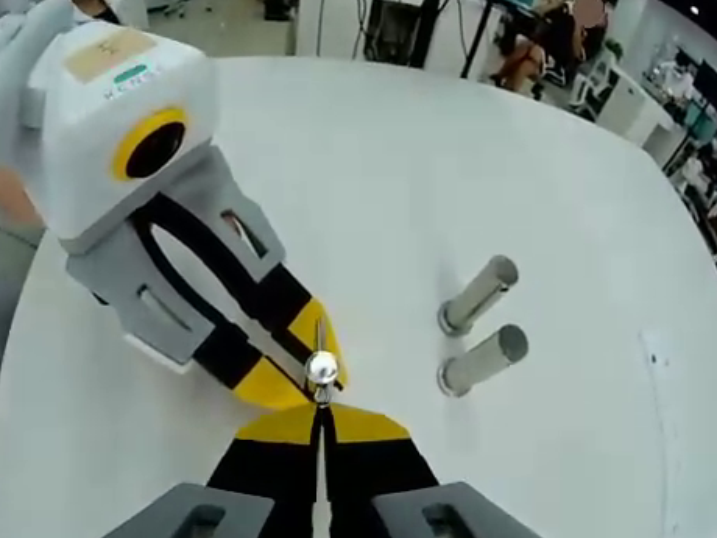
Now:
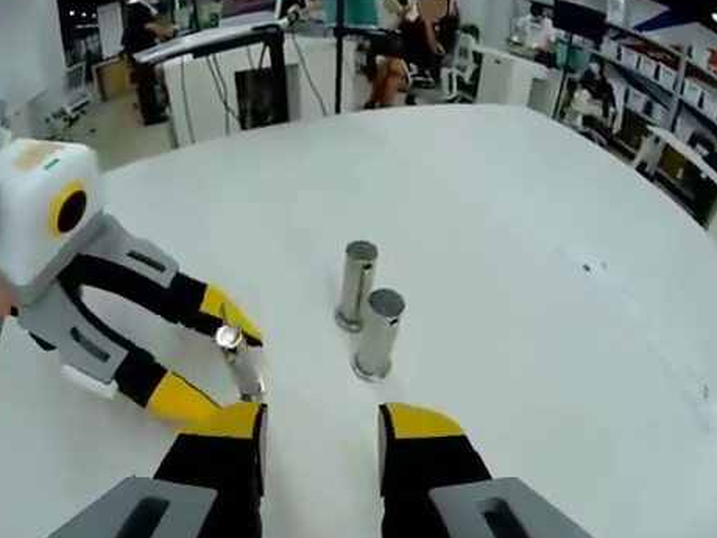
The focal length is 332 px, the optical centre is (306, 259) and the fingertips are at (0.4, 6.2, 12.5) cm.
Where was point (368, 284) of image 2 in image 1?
[492, 302]
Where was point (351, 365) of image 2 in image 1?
[437, 371]
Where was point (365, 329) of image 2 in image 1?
[469, 345]
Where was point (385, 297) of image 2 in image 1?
[514, 335]
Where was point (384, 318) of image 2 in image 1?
[502, 355]
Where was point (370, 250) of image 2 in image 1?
[512, 273]
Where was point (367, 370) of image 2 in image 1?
[449, 383]
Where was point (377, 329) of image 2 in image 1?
[486, 356]
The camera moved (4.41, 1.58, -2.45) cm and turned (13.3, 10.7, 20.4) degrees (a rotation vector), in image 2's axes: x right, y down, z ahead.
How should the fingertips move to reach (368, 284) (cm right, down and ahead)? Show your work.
Same point in image 1: (492, 302)
Lens distortion: too large to triangulate
Depth ≈ 20.1 cm
Right of the camera = (x - centre x) · depth / focal length = (368 - 306) · 20.1 / 332 = 3.8 cm
Down from the camera = (y - centre y) · depth / focal length = (284 - 259) · 20.1 / 332 = 1.5 cm
Offset = (right, down, depth) - fingertips = (3.8, 1.5, 20.1) - (0.4, 6.2, 12.5) = (3.4, -4.7, 7.6) cm
Would closing now pinch that exact spot? no
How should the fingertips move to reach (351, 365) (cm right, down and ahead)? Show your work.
Same point in image 1: (437, 371)
Lens distortion: too large to triangulate
Depth ≈ 20.6 cm
Right of the camera ≈ 2.9 cm
Down from the camera ≈ 6.9 cm
Offset = (right, down, depth) - fingertips = (2.9, 6.9, 20.6) - (0.4, 6.2, 12.5) = (2.5, 0.7, 8.1) cm
Would closing now pinch that exact spot? no
